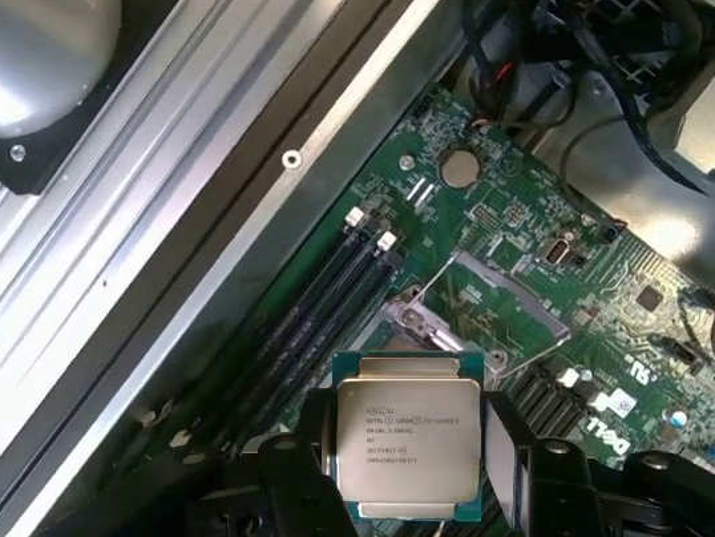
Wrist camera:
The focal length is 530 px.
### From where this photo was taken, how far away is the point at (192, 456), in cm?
10.3 cm.

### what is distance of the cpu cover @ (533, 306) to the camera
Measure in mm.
The camera is 275 mm from the cpu cover @ (533, 306).

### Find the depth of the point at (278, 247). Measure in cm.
24.2 cm from the camera.

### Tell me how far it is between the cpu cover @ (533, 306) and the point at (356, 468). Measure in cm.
Around 16.9 cm, point to point.

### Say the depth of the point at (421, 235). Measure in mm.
It's about 278 mm away.

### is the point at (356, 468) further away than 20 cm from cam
No.

